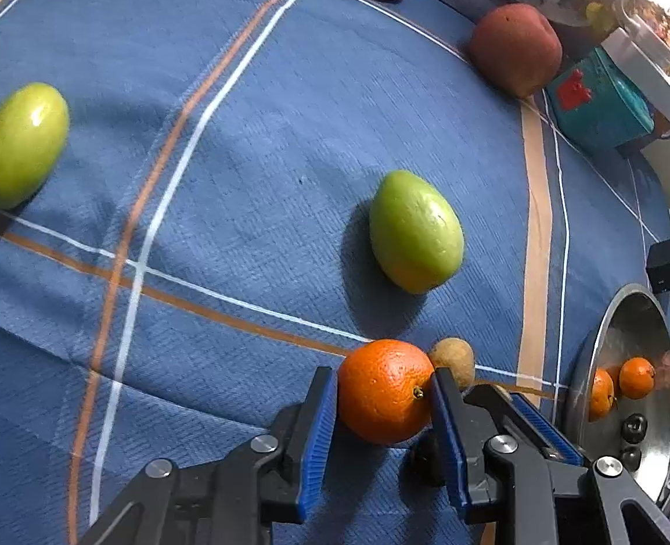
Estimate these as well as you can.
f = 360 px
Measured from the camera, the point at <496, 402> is 11.7 centimeters away.
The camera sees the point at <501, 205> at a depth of 19.6 centimeters.
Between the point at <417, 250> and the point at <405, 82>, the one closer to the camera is the point at <417, 250>.
